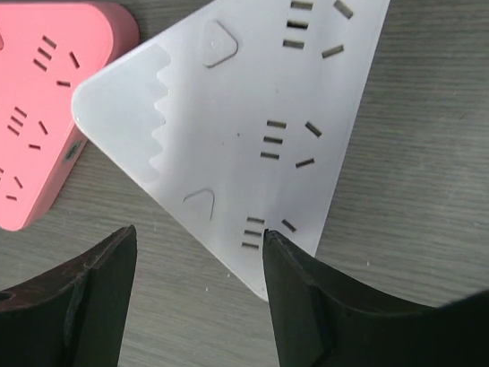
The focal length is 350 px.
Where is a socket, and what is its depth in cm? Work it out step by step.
Position in the image: (0, 66)
Opposite edges: (27, 4), (27, 224)
Size in pixels = 224 - 4 = 220 px
Real size ~ 12.3 cm
Depth = focal length * real size / size in pixels = 350 * 12.3 / 220 = 19.6 cm
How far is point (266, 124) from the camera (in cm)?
13.5
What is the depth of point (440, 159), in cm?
14.9
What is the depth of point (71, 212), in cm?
24.0
